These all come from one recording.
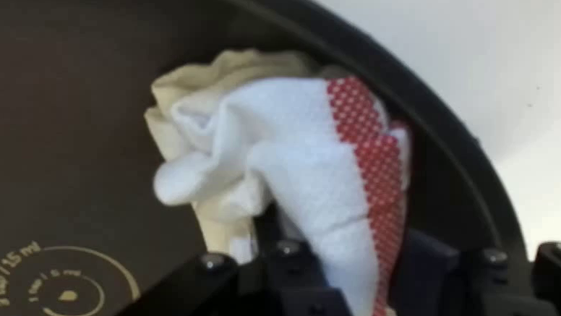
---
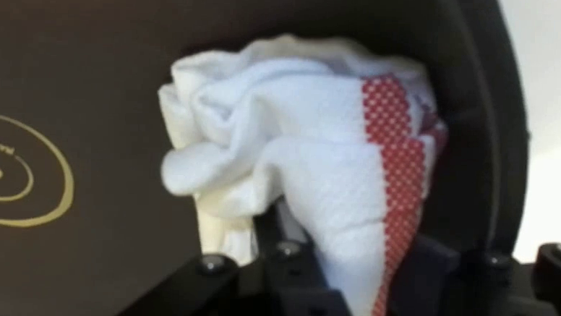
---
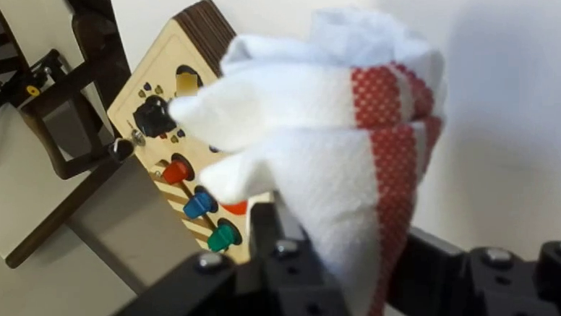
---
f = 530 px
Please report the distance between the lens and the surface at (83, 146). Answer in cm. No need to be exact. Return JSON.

{"result_cm": 133}

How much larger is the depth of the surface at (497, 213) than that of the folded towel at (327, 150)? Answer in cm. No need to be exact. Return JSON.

{"result_cm": 13}

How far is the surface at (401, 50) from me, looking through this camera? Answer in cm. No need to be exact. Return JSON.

{"result_cm": 14}

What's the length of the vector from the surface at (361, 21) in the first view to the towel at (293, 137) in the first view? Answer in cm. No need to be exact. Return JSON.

{"result_cm": 6}

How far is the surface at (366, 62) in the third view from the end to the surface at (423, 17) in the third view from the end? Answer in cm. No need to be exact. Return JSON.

{"result_cm": 4}

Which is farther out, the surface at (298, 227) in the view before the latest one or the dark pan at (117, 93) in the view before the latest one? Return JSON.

{"result": "dark pan at (117, 93) in the view before the latest one"}

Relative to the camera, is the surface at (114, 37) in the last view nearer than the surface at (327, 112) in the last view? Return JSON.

{"result": false}

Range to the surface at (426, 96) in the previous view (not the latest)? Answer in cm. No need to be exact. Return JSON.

{"result_cm": 14}

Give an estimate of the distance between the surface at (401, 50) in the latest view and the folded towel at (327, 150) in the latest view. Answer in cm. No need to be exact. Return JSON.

{"result_cm": 4}

